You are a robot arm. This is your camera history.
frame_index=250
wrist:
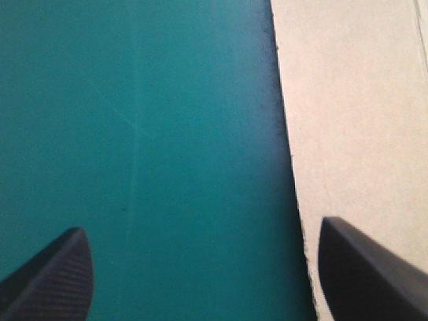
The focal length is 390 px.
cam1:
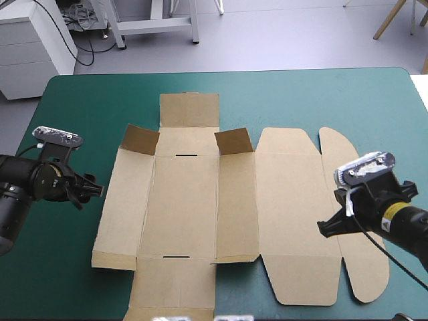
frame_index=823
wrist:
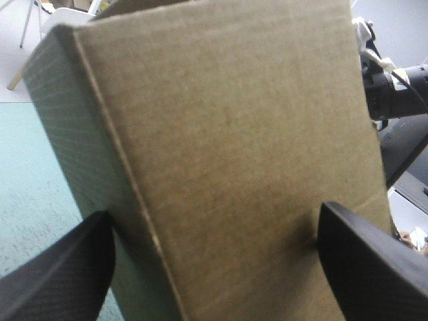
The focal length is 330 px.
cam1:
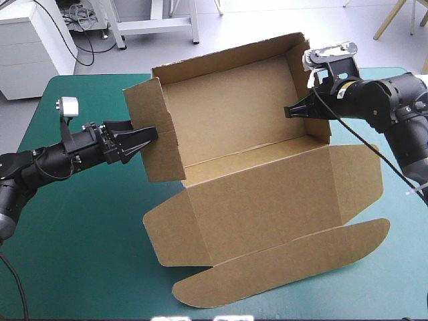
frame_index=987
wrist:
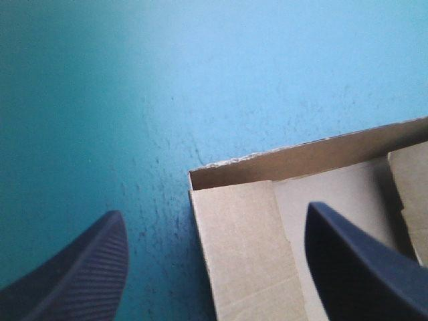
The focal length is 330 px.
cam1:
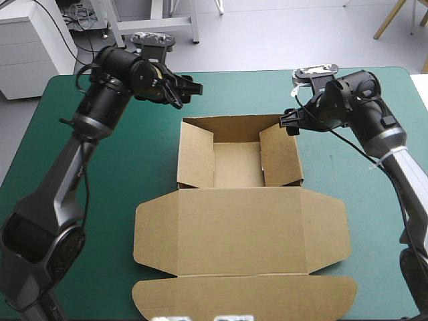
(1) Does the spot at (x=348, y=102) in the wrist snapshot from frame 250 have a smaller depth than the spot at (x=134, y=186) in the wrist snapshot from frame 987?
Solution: Yes
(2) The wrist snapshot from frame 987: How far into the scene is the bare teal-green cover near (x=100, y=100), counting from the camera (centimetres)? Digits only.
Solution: 40.5
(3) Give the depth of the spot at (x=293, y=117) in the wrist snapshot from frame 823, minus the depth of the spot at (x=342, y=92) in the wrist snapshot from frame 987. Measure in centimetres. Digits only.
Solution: -30.7
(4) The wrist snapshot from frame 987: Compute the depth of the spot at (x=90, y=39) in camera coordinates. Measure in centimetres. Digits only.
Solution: 42.5
